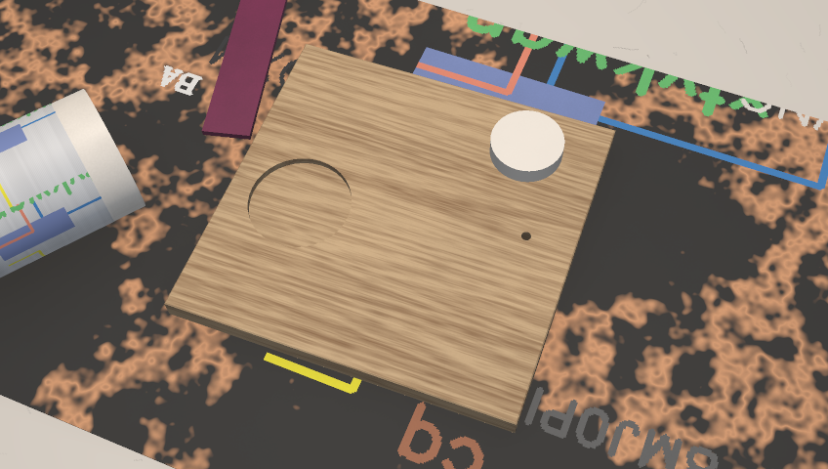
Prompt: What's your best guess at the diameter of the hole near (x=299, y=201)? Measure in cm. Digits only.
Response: 5

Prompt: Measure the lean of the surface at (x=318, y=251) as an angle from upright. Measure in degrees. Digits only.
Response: 90

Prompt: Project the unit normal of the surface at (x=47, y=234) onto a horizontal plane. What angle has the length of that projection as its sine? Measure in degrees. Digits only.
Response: 83

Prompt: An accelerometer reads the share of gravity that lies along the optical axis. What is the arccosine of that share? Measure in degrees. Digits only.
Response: 30

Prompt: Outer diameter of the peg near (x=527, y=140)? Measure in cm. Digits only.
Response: 3

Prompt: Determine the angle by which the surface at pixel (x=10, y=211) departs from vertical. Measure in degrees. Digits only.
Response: 41

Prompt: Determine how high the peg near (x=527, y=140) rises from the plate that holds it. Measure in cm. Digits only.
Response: 1

